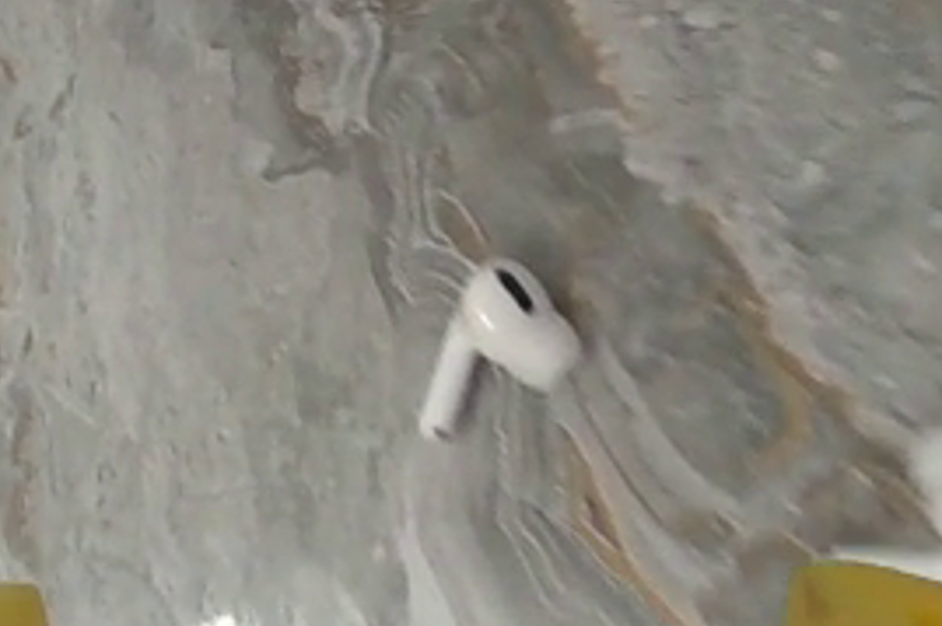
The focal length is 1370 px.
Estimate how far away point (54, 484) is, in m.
0.267
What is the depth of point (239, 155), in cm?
26.7
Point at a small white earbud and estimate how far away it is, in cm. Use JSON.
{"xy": [509, 326], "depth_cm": 22.2}
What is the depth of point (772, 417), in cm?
21.3
